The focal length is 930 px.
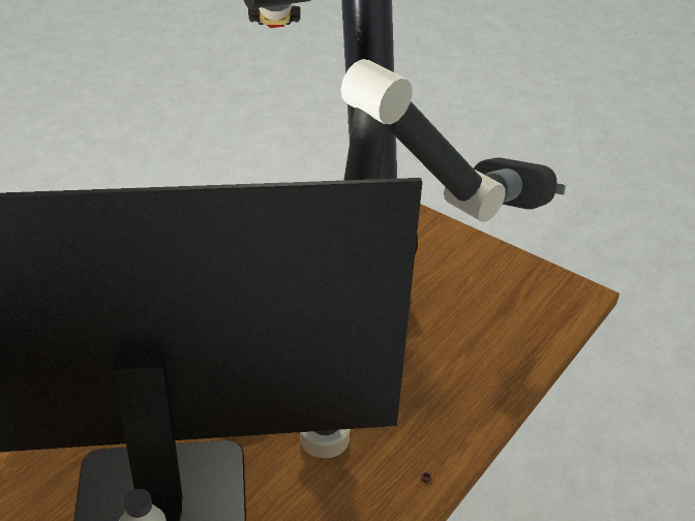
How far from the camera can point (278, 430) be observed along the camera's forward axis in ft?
3.851

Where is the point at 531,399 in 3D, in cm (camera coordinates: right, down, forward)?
(27.5, 20.9, 139.9)

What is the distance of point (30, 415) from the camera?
3.627ft

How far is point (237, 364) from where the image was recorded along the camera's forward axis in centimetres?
109.0

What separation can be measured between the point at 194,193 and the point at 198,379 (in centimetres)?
26.9

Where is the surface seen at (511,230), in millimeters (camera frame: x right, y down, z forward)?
(516, -96, 2935)

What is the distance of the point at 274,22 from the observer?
1.683m

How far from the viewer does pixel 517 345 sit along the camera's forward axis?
58.54 inches

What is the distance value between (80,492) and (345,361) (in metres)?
0.416

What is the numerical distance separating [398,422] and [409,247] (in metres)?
0.430

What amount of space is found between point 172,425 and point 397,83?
48.9 cm

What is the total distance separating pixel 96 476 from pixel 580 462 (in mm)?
1344

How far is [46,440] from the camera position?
1137 mm

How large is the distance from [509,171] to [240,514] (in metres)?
0.581

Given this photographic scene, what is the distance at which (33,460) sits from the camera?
128.2 cm

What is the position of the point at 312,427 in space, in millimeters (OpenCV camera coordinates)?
(-44, 211, 1178)

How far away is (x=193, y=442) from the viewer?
1302mm

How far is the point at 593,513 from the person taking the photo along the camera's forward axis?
212.6 cm
